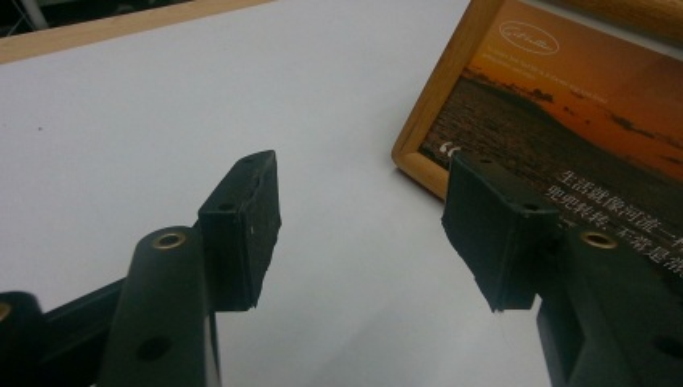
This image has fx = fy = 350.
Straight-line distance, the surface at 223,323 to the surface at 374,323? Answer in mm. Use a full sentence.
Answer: From the surface at 223,323 to the surface at 374,323 it is 68 mm.
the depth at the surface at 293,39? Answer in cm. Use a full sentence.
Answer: Looking through the camera, the surface at 293,39 is about 33.8 cm away.
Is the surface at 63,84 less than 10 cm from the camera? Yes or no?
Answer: No.
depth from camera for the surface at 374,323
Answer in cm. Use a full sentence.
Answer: From where the picture was taken, the surface at 374,323 is about 16.0 cm away.
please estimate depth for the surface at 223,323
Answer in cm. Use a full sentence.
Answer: From where the picture was taken, the surface at 223,323 is about 15.3 cm away.
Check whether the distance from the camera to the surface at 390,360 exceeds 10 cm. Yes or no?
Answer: Yes.
